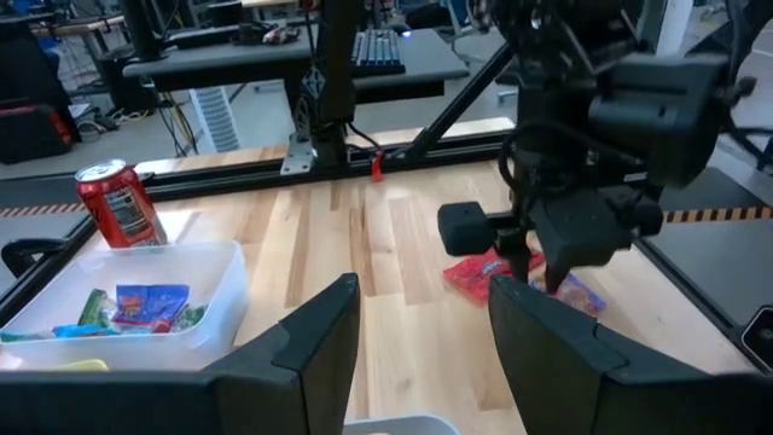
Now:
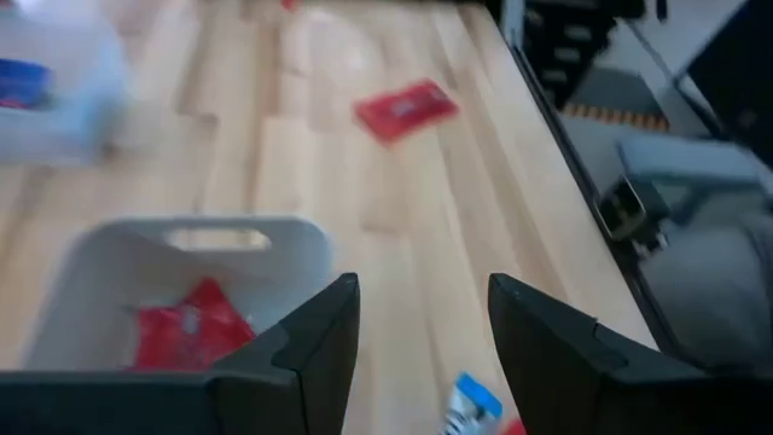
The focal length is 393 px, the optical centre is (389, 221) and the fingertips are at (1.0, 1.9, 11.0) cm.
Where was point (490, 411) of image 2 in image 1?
out of view
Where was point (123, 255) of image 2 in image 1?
out of view
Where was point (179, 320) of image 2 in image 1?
out of view
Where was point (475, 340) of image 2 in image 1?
out of view
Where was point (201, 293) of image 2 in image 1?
out of view
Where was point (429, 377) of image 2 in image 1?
out of view
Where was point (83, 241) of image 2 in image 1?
out of view
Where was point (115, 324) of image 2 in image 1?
out of view
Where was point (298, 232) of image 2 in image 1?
[421, 425]
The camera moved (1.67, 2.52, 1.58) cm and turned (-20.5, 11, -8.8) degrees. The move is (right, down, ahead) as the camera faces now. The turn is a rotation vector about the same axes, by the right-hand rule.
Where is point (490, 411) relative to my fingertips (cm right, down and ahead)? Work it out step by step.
Match in image 1: out of view, so can't triangulate
Estimated depth ≈ 25.5 cm
Right of the camera = (x - centre x) · depth / focal length = (490 - 389) · 25.5 / 393 = 6.6 cm
Down from the camera = (y - centre y) · depth / focal length = (411 - 221) · 25.5 / 393 = 12.3 cm
From the fingertips = (right, down, depth) - fingertips = (6.6, 12.3, 25.5) - (1.0, 1.9, 11.0) = (5.6, 10.4, 14.5) cm
Would the fingertips close on that exact spot? no
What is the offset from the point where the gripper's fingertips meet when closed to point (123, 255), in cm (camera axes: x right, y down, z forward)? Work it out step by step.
Match in image 1: out of view, so can't triangulate
Estimated depth ≈ 22.8 cm
Right of the camera ≈ -15.6 cm
Down from the camera ≈ 2.0 cm
From the fingertips = (right, down, depth) - fingertips = (-15.6, 2.0, 22.8) - (1.0, 1.9, 11.0) = (-16.6, 0.1, 11.8) cm
Would the fingertips close on that exact spot? no
